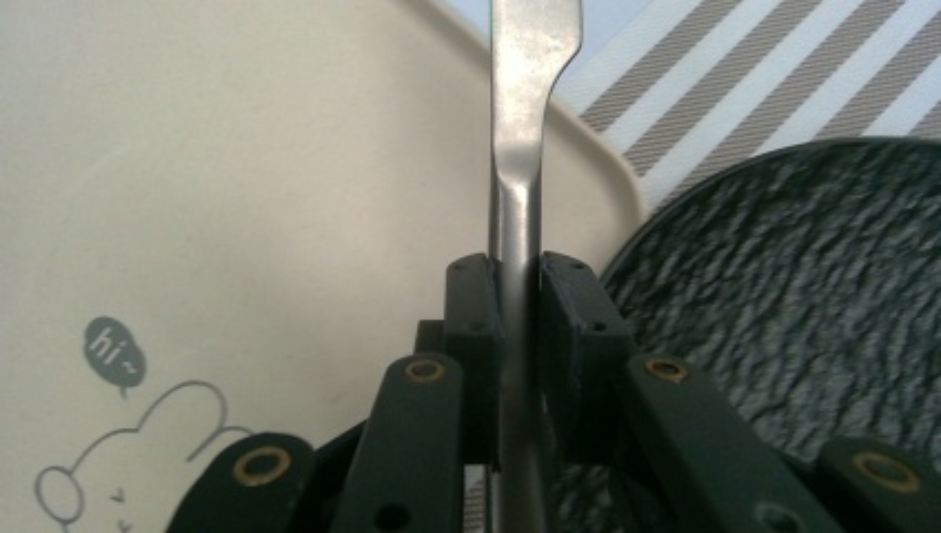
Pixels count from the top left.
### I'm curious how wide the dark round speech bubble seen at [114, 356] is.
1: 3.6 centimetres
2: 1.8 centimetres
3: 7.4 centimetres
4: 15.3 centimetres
2

